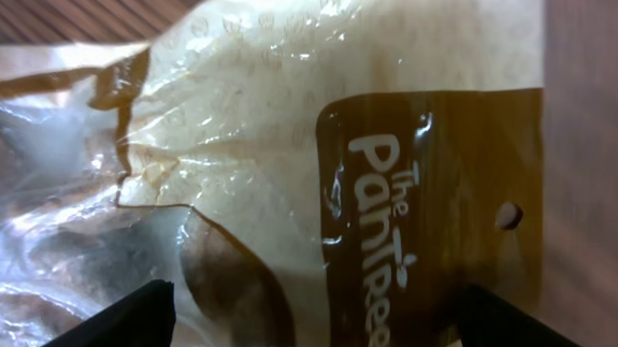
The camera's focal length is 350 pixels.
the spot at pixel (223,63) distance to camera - 10.0 centimetres.
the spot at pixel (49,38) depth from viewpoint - 11.2 centimetres.
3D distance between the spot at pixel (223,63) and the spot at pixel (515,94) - 8.1 centimetres.
